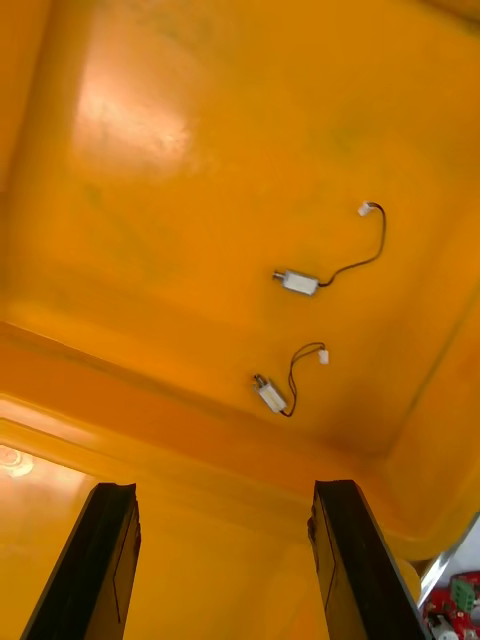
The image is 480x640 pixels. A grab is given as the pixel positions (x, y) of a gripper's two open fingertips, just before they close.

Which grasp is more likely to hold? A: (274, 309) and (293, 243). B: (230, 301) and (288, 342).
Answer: A

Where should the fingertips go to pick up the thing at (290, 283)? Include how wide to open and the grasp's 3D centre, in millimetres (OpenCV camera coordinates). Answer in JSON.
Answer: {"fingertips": [[287, 304], [302, 254]], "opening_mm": 33, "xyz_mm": [41, -19, 250]}

